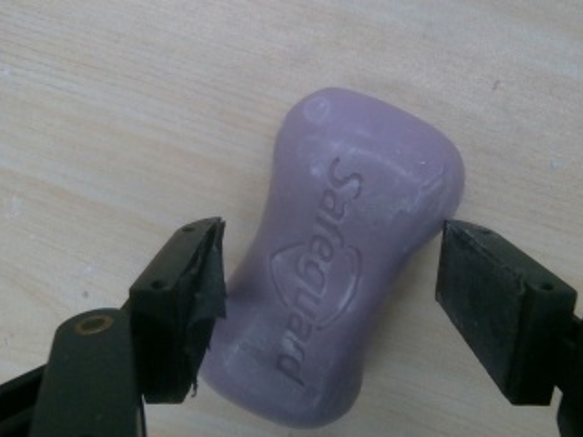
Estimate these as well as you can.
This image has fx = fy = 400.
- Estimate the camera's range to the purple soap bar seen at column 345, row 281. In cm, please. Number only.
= 11.0
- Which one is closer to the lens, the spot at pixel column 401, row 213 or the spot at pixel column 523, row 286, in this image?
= spot at pixel column 523, row 286
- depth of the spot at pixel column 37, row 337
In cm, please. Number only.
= 15.3
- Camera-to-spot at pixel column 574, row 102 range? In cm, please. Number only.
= 12.0
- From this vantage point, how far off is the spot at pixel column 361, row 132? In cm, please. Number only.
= 10.6
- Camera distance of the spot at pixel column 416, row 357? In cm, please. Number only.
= 13.7
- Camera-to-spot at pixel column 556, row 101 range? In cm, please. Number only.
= 12.1
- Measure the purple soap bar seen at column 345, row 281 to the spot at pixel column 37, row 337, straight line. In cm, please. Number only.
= 12.4
